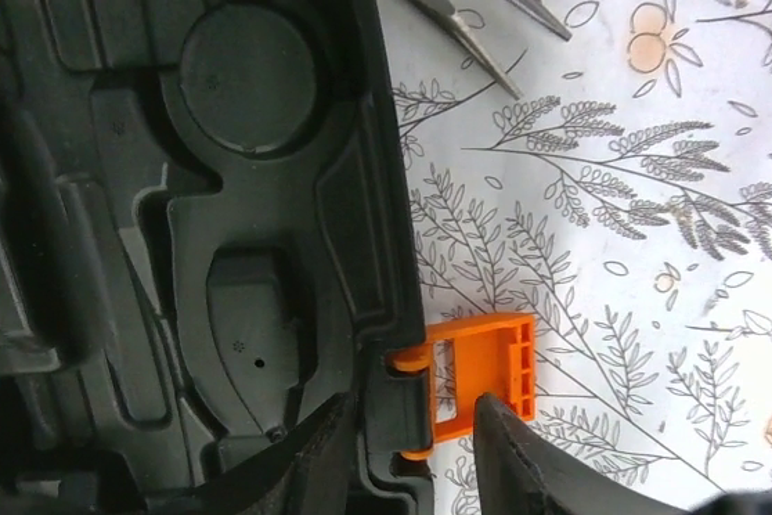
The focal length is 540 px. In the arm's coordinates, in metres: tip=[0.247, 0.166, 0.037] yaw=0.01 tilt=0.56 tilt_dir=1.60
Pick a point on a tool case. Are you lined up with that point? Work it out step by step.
Tool case: at (191, 241)
Going straight down, the gripper lands at: (413, 406)
Gap right in the picture ≈ -0.062 m
Gap up in the picture ≈ 0.044 m
Picture right, in the arm's axes = (cos(yaw), sin(yaw)) = (cos(0.01), sin(0.01)) = (1.000, 0.010)
Picture up, in the arm's axes = (-sin(yaw), cos(yaw)) = (-0.010, 1.000)
Move = gap right × picture right + gap up × picture up = -0.062 × (1.000, 0.010) + 0.044 × (-0.010, 1.000) = (-0.062, 0.043) m
Target = tip + move = (0.247, 0.166) + (-0.062, 0.043) = (0.185, 0.209) m
Length of the move = √((-0.062)² + 0.043²) = 0.075 m
Lined up (within 0.02 m)? 0.075 ≥ 0.02, so no
